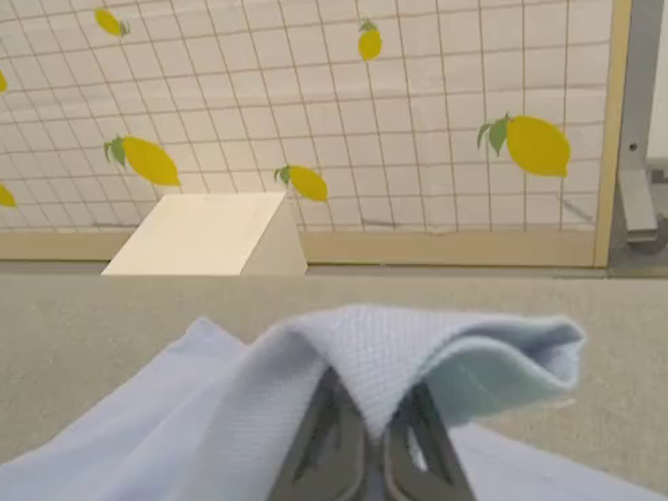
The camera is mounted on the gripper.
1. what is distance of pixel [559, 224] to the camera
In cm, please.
about 94.3 centimetres
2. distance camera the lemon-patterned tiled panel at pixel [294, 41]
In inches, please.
about 34.8 inches
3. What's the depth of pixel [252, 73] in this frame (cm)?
about 92.9 centimetres
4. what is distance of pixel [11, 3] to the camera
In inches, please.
about 37.7 inches
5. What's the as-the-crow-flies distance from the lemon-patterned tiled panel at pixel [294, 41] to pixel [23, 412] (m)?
about 0.619 metres
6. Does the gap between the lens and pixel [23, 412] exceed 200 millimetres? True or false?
true
